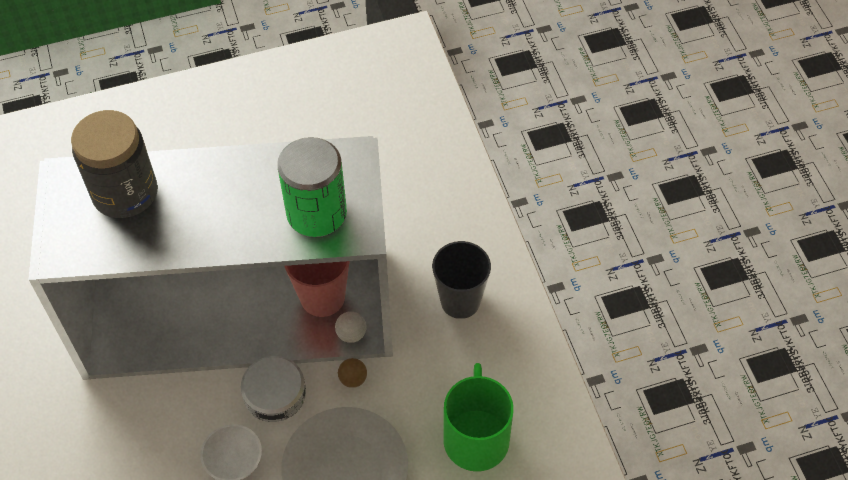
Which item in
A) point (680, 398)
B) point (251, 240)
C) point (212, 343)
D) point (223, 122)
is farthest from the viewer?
point (680, 398)

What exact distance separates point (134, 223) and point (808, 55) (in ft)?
7.180

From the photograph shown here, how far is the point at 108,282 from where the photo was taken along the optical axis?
181.1cm

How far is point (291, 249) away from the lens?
1530 mm

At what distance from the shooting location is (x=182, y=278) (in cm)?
181.3

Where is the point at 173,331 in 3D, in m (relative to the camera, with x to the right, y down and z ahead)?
(-0.347, 0.127, 1.768)

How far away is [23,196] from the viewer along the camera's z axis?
1.903 metres

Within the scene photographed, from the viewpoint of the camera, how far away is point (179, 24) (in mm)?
3305

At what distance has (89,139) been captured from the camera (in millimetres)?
1470

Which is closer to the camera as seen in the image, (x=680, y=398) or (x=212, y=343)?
(x=212, y=343)

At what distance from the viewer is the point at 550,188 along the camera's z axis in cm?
302.5

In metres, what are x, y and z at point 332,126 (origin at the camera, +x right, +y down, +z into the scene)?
(-0.141, -0.175, 1.967)

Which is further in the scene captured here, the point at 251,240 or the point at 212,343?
the point at 212,343

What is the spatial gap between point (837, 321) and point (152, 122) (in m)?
1.630

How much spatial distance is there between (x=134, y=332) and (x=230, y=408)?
179 millimetres

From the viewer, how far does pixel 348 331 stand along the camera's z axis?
5.658ft

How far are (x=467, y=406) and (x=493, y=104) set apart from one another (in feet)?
5.156
